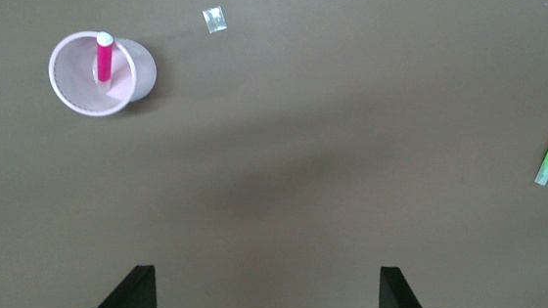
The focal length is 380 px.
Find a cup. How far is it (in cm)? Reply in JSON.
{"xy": [75, 82], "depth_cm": 44.3}
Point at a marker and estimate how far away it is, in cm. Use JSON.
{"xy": [103, 58], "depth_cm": 40.9}
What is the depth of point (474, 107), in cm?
55.6
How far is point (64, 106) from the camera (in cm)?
50.0
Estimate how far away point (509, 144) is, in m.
0.573
